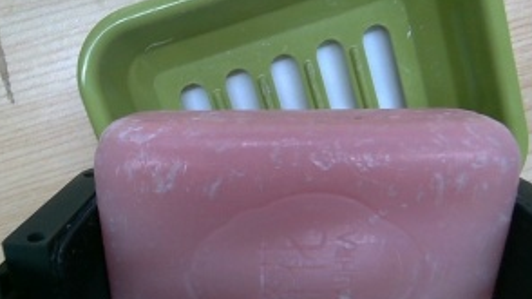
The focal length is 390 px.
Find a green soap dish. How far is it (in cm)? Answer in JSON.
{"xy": [447, 33], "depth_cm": 13.4}
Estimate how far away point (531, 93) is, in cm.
15.5
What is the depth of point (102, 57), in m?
0.12
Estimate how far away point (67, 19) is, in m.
0.15
